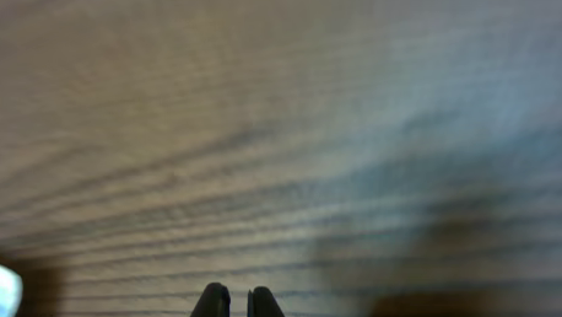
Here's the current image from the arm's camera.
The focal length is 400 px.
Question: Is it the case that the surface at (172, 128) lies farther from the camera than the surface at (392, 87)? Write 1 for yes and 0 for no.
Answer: 1

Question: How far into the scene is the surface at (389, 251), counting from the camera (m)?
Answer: 0.144 meters

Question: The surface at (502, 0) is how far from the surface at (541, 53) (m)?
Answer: 0.022 meters

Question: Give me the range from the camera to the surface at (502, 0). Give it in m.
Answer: 0.138 meters

